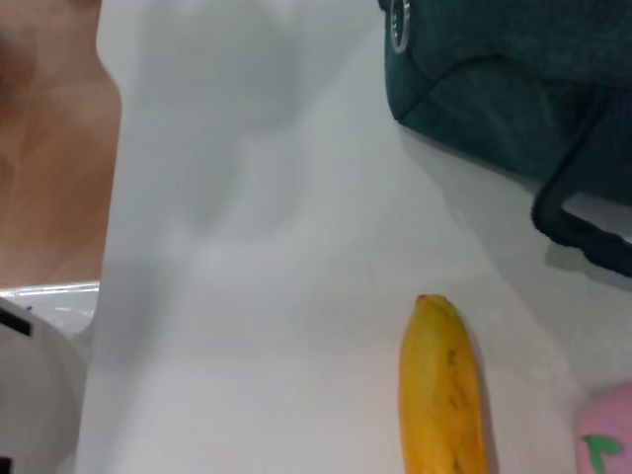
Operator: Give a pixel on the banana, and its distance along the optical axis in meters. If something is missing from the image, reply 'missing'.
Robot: (439,396), 0.24 m
